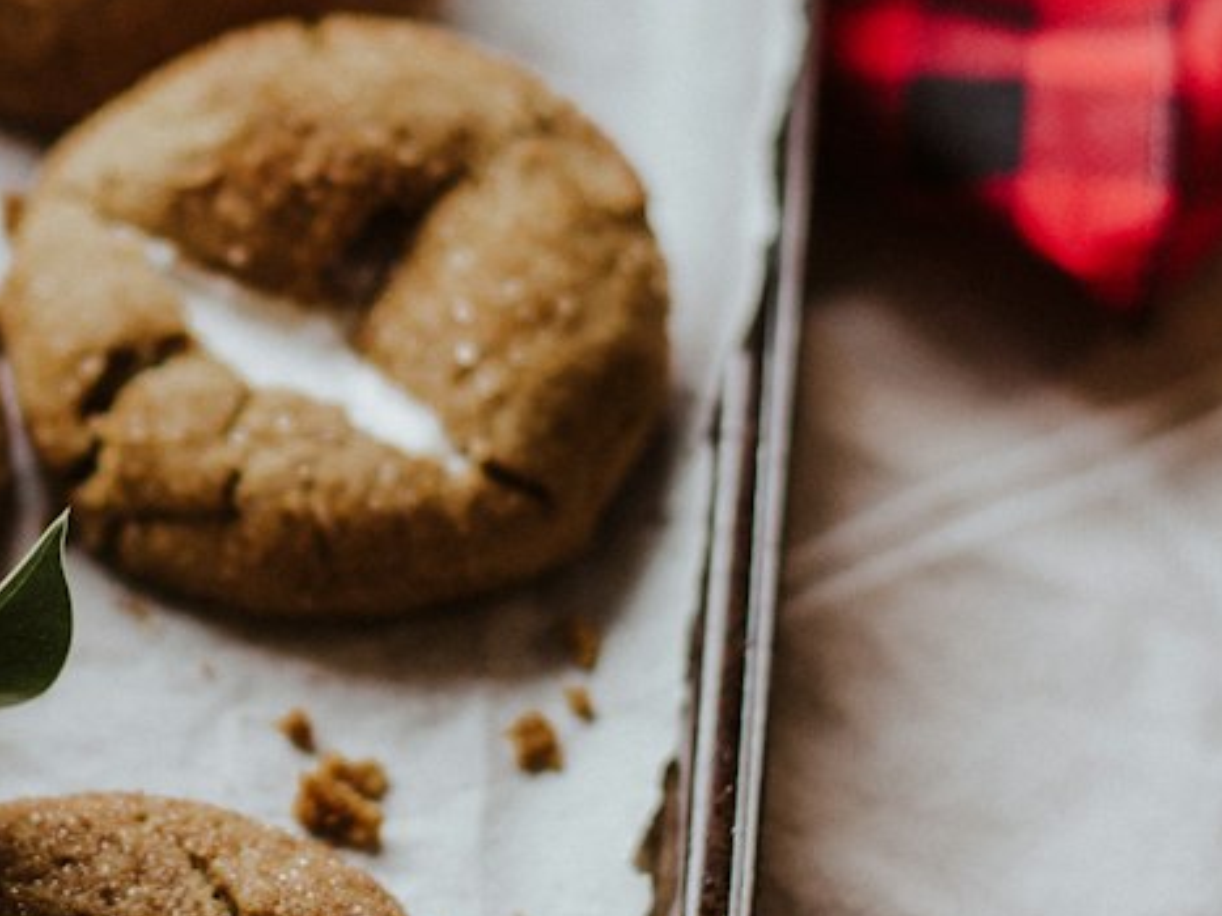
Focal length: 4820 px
Do you know how wide the peanut butter cookie at x=338, y=325 is? (Unit: centimetres) No need to be exact. Write numbers in words.
Answer: seven centimetres
